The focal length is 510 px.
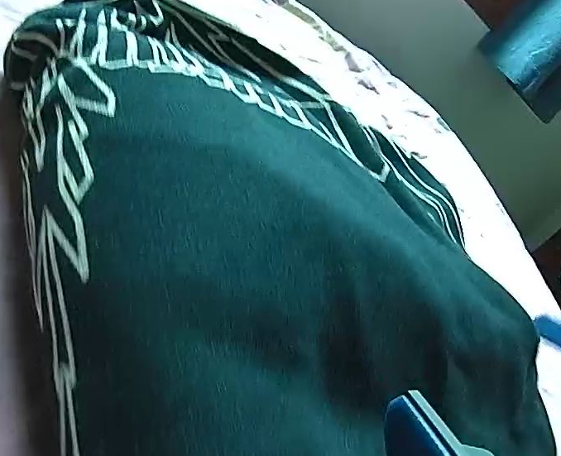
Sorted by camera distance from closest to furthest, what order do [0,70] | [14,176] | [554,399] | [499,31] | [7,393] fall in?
[7,393] < [14,176] < [0,70] < [554,399] < [499,31]

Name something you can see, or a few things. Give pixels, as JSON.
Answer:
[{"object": "dark knit garment", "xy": [259, 348]}]

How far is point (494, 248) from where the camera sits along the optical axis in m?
0.624

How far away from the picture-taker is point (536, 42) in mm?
998

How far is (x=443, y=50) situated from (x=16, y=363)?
1121 millimetres

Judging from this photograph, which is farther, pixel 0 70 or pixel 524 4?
pixel 524 4

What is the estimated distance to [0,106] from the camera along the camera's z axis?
22.0cm

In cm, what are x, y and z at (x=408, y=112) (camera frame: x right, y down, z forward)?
(19.0, -16.6, 71.8)

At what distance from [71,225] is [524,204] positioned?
79.79 inches

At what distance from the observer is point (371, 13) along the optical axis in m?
0.913

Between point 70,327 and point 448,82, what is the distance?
119.2 cm

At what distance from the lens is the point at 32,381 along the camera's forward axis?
0.149 meters

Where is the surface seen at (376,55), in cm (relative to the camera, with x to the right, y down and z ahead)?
(20.6, -35.1, 99.7)

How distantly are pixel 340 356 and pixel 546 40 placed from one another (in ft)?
3.670

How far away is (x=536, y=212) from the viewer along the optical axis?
6.550 feet

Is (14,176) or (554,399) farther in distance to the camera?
(554,399)

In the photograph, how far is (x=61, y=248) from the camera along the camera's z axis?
0.450ft

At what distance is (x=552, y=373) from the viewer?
0.510 meters
